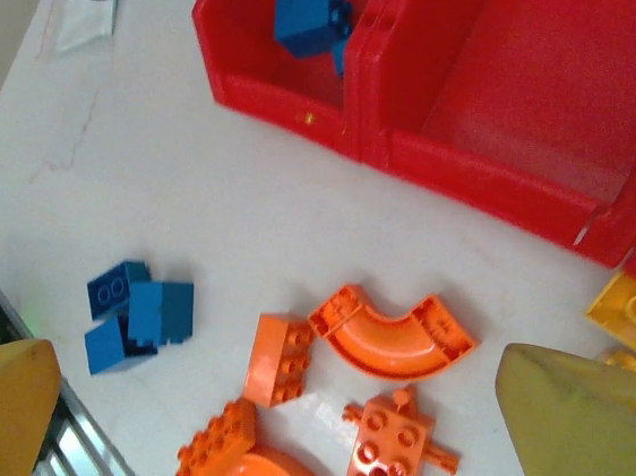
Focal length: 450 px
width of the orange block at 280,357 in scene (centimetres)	3.3
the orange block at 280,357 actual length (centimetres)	5.0
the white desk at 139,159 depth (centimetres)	38.5
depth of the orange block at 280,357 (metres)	0.243
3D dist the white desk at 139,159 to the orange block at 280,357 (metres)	0.222
